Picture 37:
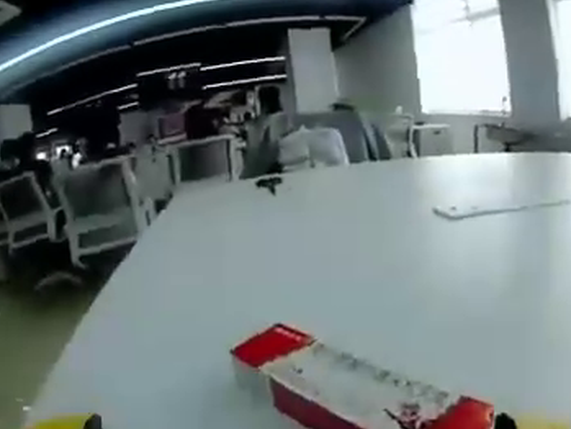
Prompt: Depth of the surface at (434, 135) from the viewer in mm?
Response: ~3312 millimetres

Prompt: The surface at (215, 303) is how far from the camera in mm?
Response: ~304 millimetres

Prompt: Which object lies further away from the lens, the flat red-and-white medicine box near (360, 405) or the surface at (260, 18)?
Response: the surface at (260, 18)

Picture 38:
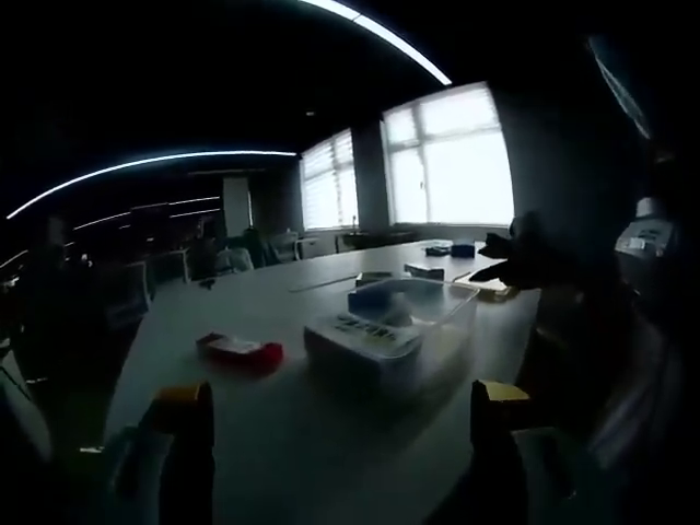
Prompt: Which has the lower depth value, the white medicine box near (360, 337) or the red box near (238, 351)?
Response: the white medicine box

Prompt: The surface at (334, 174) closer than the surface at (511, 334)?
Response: no

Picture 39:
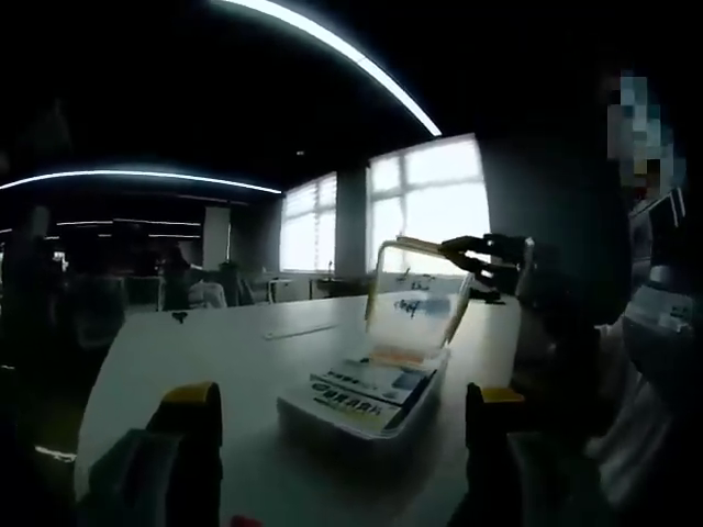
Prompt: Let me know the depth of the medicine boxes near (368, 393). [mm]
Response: ~234 millimetres

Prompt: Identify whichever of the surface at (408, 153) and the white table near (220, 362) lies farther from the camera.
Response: the surface at (408, 153)

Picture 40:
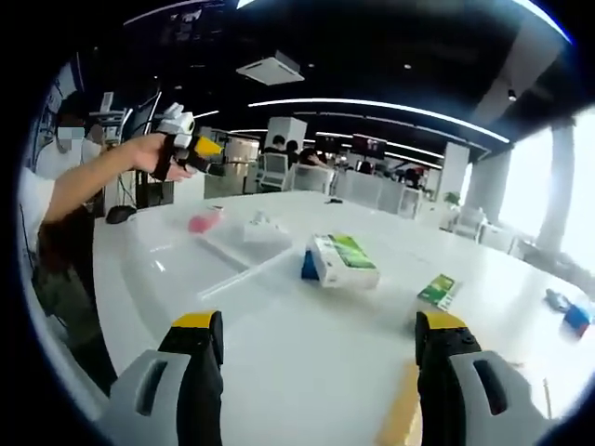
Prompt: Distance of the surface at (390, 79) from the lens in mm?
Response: ~2489 millimetres

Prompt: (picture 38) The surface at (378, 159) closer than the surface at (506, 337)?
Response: no

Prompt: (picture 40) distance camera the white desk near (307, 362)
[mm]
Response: ~162 millimetres

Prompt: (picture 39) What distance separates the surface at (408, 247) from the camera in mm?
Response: ~357 millimetres

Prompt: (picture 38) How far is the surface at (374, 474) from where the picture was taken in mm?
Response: ~127 millimetres

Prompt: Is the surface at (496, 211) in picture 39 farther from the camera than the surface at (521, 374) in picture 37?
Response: yes

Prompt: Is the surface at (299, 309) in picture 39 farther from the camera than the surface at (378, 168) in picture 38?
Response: no

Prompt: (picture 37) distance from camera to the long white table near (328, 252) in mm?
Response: ~384 millimetres

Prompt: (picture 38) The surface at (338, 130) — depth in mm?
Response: ~3731 millimetres

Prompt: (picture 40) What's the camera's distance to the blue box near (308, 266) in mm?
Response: ~305 millimetres

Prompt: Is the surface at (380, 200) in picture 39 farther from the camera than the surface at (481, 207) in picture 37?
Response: yes

